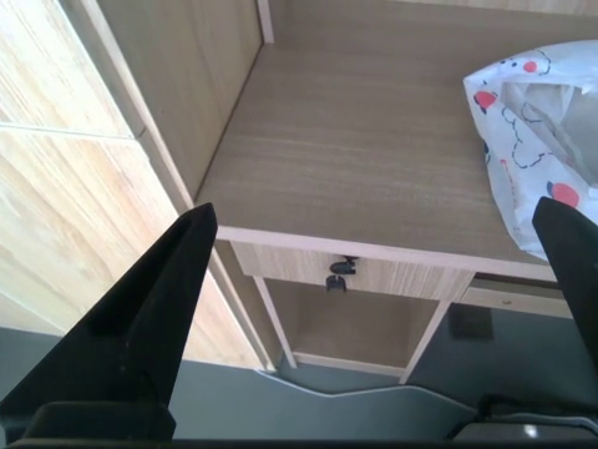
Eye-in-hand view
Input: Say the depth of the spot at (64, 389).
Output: 7.5 cm
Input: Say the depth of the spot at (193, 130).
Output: 44.1 cm
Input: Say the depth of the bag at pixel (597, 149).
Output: 46.0 cm
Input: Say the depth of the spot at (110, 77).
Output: 31.7 cm
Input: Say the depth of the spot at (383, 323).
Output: 95.5 cm
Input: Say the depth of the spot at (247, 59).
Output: 56.7 cm
